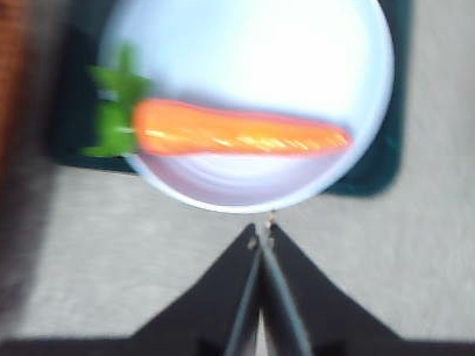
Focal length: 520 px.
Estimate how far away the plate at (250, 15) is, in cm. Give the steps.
Physical span ≈ 16.9 cm
Edges: (151, 94), (388, 28)
Span in the image = √((388 - 151)² + (94 - 28)²) = 246 px
Distance from the camera = focal length × physical span / span in the image = 520 × 16.9 / 246 = 35.7 cm
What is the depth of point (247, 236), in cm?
12.0
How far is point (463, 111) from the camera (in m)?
0.347
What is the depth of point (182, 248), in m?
0.368
